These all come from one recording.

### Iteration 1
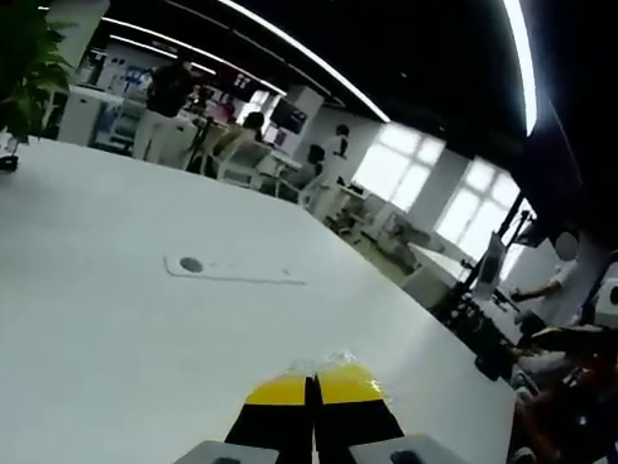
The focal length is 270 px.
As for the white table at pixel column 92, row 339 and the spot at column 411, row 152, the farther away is the spot at column 411, row 152.

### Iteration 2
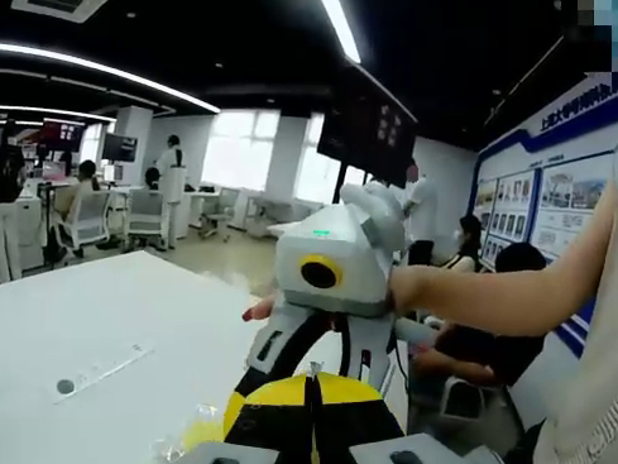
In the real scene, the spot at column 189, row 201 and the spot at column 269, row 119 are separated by 97.5 inches, point to point.
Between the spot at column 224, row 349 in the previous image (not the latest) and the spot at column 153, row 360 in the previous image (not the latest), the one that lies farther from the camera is the spot at column 224, row 349 in the previous image (not the latest).
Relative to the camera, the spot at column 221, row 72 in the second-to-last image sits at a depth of 105.0 inches.
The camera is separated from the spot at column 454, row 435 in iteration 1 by 11.2 inches.
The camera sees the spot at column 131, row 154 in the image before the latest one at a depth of 86.6 inches.
